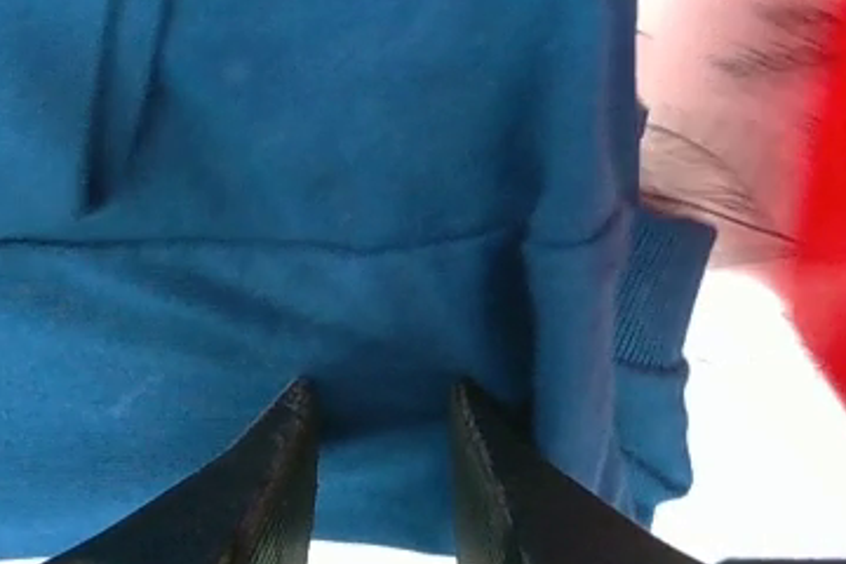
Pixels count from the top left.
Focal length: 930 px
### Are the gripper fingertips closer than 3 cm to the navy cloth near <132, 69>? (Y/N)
N.

